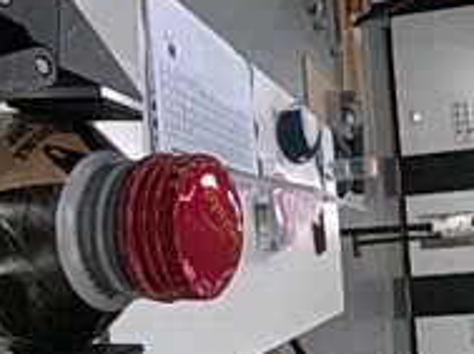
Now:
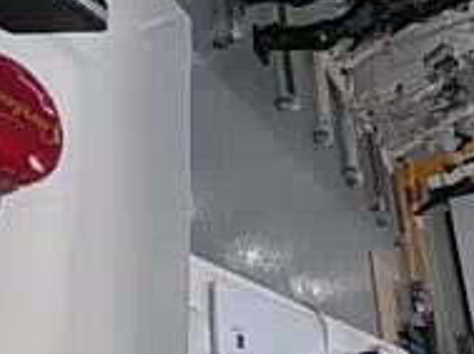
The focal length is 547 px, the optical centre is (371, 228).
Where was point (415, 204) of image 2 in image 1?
[354, 14]
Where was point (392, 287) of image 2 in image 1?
[323, 94]
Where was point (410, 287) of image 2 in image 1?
[341, 97]
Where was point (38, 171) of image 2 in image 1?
out of view
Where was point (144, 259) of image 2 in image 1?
out of view
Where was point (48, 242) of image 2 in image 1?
out of view
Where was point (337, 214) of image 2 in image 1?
[271, 9]
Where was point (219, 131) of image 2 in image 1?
out of view
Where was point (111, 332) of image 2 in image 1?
out of view
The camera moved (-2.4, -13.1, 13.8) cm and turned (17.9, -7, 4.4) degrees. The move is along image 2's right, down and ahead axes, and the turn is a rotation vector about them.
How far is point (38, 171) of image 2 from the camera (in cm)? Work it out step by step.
In image 1: out of view, so can't triangulate
Depth ≈ 15.4 cm
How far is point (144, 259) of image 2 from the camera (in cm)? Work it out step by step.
In image 1: out of view, so can't triangulate
Depth ≈ 32.7 cm
